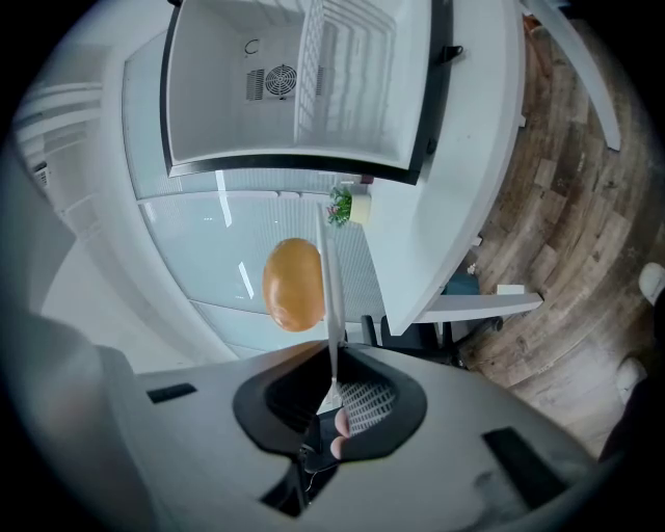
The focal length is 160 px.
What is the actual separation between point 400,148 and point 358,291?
39.77 inches

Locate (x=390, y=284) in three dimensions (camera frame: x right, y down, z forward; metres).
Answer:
(0.135, 0.052, 0.358)

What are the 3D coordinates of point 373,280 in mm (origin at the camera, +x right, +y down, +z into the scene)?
(274, 121, 1049)

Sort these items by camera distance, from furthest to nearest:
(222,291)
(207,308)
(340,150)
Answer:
(207,308)
(222,291)
(340,150)

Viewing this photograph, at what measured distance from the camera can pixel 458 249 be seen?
170mm

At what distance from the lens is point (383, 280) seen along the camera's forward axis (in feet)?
1.320

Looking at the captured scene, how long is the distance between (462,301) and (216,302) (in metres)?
1.807

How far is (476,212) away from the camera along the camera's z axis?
0.449 feet

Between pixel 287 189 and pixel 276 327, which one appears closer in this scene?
pixel 287 189

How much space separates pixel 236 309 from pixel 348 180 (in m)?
1.493

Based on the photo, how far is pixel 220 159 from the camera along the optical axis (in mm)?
190

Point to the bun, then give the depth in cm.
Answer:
(293,284), 12.4 cm

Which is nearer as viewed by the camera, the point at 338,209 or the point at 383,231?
the point at 383,231

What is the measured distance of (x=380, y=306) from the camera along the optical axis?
4.053 ft

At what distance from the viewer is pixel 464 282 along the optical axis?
2.417ft

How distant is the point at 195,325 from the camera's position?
68.22 inches

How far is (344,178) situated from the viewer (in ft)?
1.885

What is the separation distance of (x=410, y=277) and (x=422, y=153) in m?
0.207
